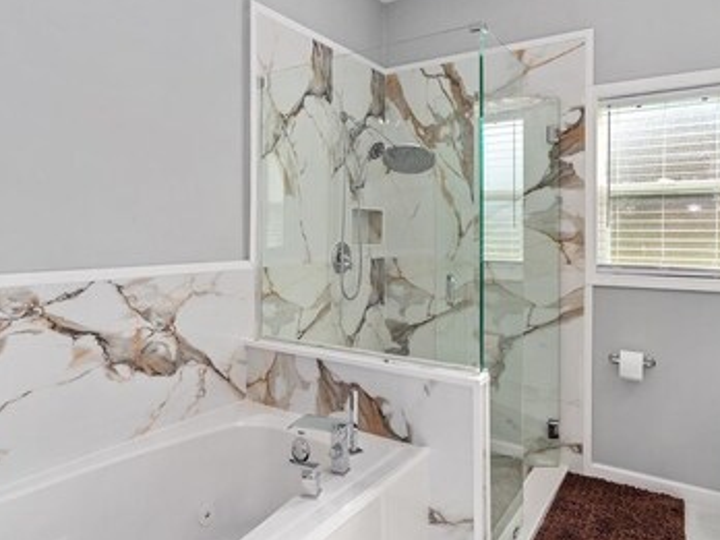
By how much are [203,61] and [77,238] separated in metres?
0.84

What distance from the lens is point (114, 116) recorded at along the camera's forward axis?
1.85 metres

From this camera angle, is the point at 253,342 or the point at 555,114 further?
the point at 555,114

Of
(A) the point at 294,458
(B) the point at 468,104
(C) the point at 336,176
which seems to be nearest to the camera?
(A) the point at 294,458

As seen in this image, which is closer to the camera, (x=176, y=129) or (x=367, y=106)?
(x=176, y=129)

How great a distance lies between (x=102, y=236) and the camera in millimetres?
1847

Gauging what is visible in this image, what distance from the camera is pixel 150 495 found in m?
1.89

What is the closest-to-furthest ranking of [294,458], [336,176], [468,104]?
1. [294,458]
2. [468,104]
3. [336,176]

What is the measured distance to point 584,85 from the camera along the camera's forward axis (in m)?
2.74

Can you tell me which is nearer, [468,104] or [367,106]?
[468,104]

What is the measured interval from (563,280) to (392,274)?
907 mm

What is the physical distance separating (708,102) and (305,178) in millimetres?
1789

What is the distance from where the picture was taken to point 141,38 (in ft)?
6.29

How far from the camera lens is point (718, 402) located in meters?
2.56

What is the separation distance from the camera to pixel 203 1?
2130 mm

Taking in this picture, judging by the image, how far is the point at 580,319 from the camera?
281 centimetres

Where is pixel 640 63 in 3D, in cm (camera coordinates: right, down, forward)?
(128, -95, 261)

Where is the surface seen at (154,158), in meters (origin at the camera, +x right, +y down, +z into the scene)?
(-0.73, -0.40, 1.99)

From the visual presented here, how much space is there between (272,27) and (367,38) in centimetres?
91

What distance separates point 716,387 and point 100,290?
8.23ft

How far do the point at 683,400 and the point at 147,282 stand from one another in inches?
91.2

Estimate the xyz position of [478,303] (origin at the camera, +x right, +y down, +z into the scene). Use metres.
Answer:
(0.42, 0.11, 2.07)

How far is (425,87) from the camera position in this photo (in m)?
2.50
